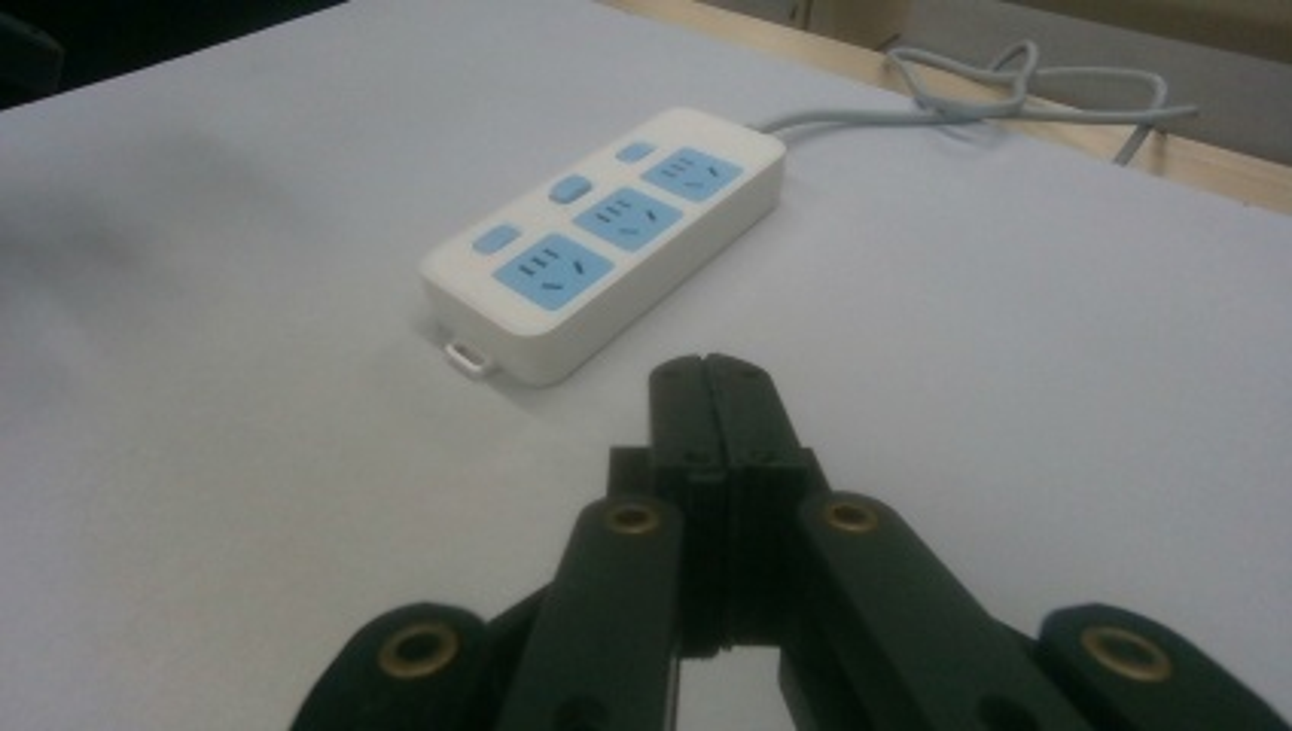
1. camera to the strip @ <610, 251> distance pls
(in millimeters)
254 mm.
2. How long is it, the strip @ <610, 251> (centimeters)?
17.4 cm.
